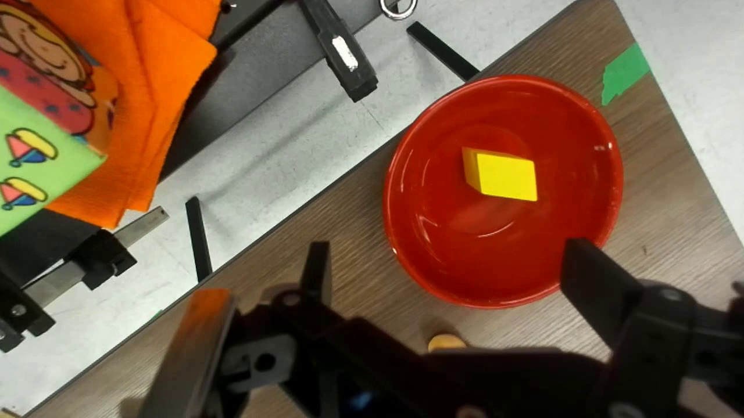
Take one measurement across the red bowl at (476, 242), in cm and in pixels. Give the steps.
Actual span ≈ 17.0 cm
Opposite edges: (411, 276), (590, 104)
Apparent span = √((590 − 411)² + (276 − 104)²) = 248 px
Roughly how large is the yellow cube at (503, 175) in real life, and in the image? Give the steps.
Actual span ≈ 5.2 cm
Opposite edges: (465, 169), (535, 180)
Apparent span = √((535 − 465)² + (180 − 169)²) = 71 px
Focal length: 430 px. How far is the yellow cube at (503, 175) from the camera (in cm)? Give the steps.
Depth = focal length × actual span ÷ apparent span = 430 × 5.2 ÷ 71 = 31.5 cm
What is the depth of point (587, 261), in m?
0.144
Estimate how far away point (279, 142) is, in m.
1.019
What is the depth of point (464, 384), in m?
0.077
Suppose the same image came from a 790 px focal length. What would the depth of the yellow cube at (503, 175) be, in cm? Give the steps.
Depth = focal length × actual span ÷ apparent span = 790 × 5.2 ÷ 71 = 57.9 cm
